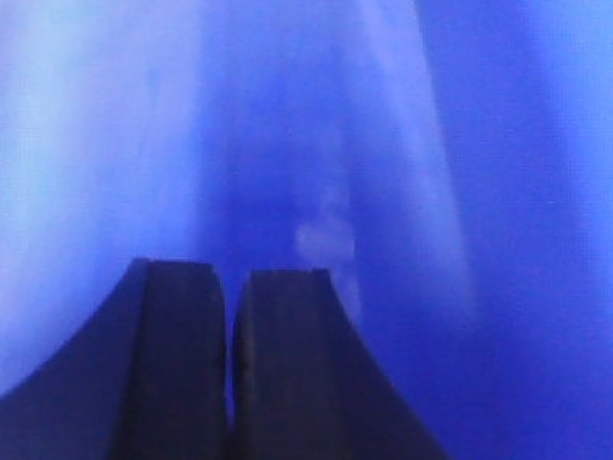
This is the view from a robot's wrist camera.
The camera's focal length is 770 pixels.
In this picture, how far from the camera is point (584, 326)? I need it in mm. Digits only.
320
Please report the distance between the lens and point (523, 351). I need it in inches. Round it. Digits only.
14
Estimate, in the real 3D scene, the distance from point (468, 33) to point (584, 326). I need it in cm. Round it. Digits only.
18
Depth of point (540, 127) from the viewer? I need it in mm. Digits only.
354
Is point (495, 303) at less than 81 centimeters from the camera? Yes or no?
Yes
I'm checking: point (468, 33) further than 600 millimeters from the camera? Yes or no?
No
